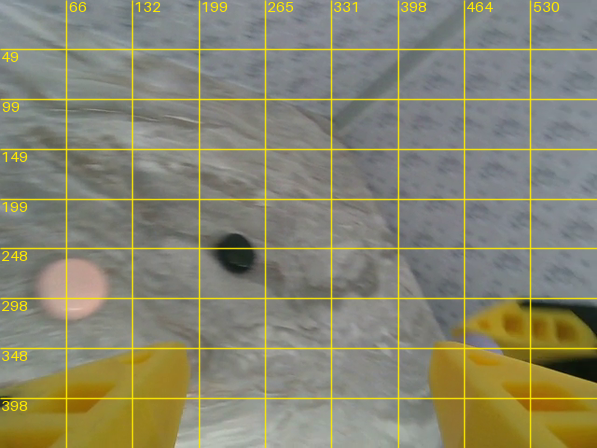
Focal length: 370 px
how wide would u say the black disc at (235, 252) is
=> 1.9 in
